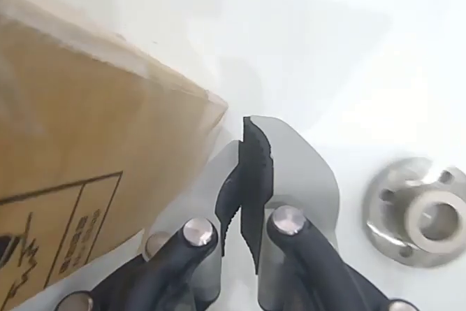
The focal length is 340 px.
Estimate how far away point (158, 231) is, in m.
0.089
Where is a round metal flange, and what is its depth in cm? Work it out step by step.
Location: (419, 208)
Edges: (404, 264), (438, 164)
Size in pixels = √((438 - 404)² + (264 - 164)²) = 106 px
Physical size ≈ 5.5 cm
Distance = focal length · physical size / size in pixels = 340 · 5.5 / 106 = 17.6 cm
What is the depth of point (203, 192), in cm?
10.4
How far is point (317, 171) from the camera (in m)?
0.102
